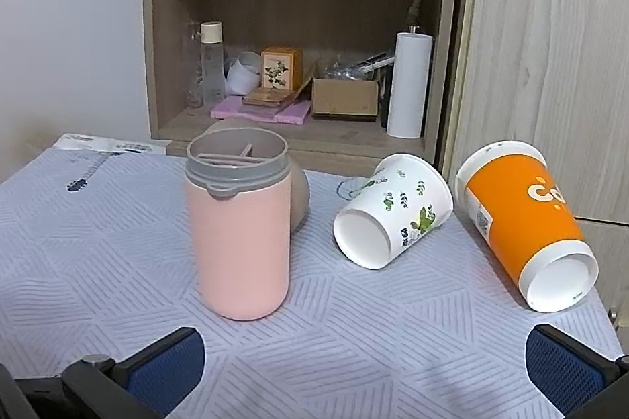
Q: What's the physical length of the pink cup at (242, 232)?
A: about 4.8 inches
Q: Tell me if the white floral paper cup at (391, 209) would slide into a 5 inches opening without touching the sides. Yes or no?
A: yes
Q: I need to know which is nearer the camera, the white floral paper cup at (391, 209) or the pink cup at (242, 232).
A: the pink cup
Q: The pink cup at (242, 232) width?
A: about 2.3 inches
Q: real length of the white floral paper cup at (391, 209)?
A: about 3.9 inches
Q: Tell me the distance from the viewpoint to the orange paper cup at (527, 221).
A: about 14.0 inches
